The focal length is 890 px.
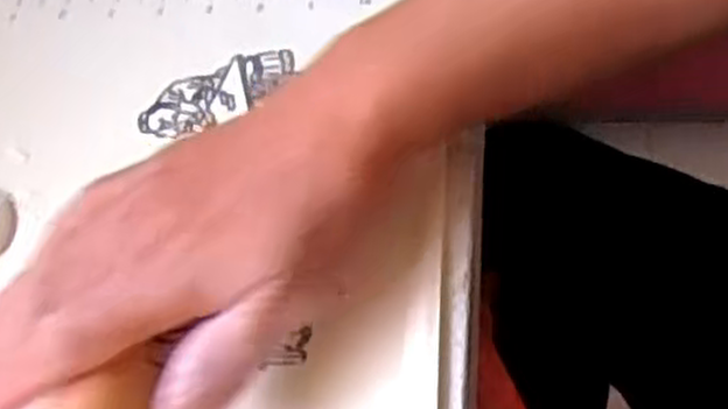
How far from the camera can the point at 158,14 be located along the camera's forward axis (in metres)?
0.43

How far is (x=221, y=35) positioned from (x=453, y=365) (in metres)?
0.20

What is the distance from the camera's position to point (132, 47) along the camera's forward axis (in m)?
0.42

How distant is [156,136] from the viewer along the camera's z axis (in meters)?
0.38

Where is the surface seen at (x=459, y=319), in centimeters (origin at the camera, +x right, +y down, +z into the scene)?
(3.4, 4.1, 31.4)

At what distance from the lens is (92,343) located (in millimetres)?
287

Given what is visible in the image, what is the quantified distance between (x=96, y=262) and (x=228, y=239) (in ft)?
0.15

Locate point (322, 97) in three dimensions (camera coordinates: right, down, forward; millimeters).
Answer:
(-13, -36, 297)

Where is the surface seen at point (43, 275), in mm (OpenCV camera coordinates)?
(-105, 23, 316)

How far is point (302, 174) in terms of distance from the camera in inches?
11.22

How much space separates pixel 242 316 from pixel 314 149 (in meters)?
0.06

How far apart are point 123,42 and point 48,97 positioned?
0.04 meters

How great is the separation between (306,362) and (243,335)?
1.53 inches

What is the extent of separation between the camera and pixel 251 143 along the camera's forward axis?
29.7 cm

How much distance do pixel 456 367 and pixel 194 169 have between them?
0.11m

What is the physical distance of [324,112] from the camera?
0.29 meters

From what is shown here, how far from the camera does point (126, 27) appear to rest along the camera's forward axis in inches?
16.85

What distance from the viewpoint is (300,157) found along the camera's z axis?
288 mm
